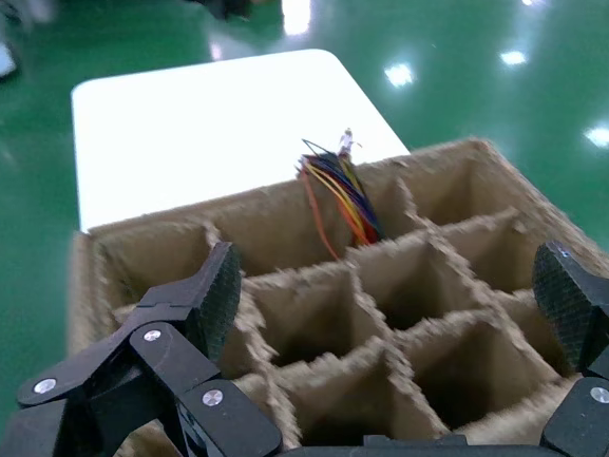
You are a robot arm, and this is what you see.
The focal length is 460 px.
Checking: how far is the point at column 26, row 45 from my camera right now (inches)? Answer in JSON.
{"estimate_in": 94.1}
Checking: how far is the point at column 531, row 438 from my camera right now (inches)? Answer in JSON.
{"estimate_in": 11.3}
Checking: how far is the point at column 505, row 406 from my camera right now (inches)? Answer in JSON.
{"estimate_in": 14.7}
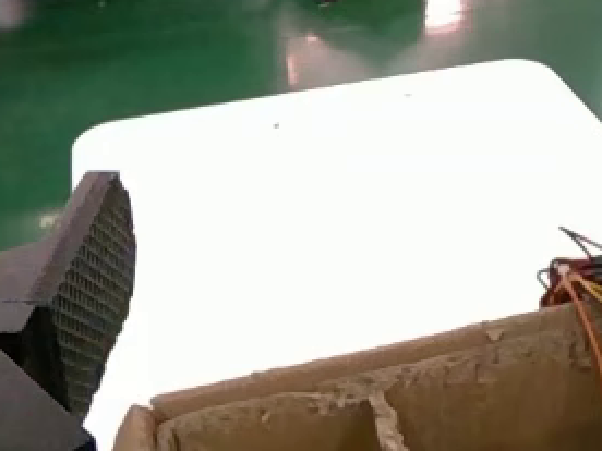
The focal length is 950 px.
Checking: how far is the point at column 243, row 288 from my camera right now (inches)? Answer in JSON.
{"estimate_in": 35.2}
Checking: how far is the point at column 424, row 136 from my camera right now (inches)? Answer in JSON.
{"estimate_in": 42.3}
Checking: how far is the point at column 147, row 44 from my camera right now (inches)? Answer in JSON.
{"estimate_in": 109.4}
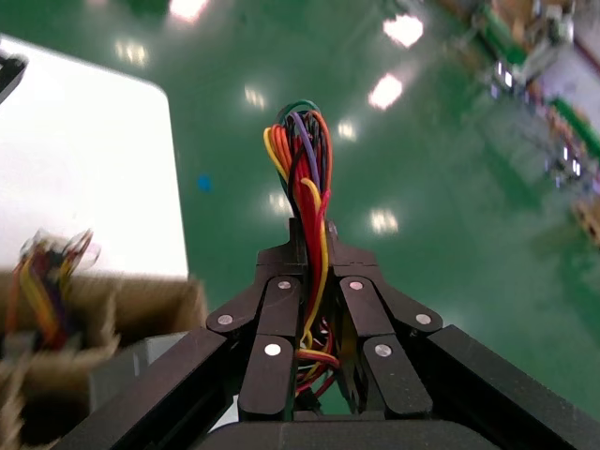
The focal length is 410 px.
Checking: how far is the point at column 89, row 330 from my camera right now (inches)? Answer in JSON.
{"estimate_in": 19.0}
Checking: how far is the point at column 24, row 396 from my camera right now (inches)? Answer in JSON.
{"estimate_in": 17.2}
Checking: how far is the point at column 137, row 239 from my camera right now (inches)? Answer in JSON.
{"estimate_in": 32.7}
